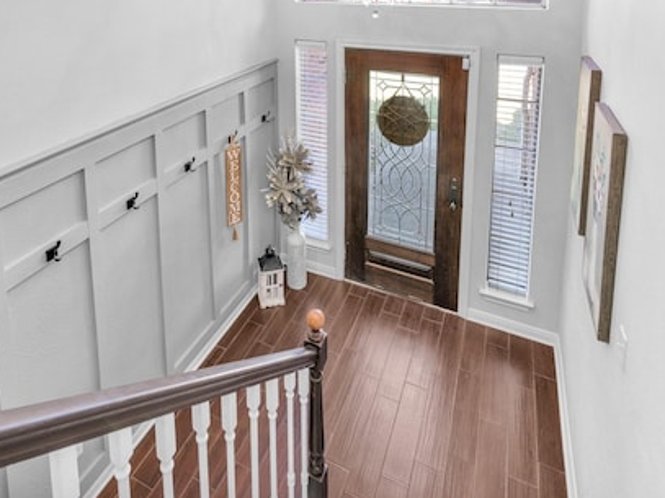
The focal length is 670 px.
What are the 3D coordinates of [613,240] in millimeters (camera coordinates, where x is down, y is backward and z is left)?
(-35, -2635, -1080)

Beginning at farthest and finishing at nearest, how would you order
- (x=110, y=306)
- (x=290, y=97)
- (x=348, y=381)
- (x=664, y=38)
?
(x=290, y=97)
(x=348, y=381)
(x=110, y=306)
(x=664, y=38)

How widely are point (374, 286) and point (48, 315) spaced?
3150 mm

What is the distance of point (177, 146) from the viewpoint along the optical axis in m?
4.22

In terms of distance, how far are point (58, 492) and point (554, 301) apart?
14.6 ft

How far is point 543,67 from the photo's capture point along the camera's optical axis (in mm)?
4630

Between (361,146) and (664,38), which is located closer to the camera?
(664,38)

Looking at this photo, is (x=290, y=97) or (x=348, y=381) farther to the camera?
(x=290, y=97)

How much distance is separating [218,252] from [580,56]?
113 inches

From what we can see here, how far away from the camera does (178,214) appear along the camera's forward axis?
4.39 metres

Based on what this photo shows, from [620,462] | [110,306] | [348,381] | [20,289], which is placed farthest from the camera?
[348,381]

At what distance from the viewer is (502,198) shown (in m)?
5.12

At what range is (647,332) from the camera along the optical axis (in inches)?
83.1

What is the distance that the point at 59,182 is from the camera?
10.5ft

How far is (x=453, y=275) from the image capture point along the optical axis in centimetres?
547

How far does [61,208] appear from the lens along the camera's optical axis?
3.23 metres

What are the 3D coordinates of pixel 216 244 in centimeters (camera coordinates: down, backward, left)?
(-4, -496, 86)

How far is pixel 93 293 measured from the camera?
3561mm

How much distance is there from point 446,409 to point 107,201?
2.53 meters

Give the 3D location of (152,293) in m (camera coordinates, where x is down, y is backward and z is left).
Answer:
(0.27, -4.18, 1.13)

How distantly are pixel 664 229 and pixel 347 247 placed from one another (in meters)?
4.04

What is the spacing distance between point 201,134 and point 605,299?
284cm

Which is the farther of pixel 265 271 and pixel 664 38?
pixel 265 271
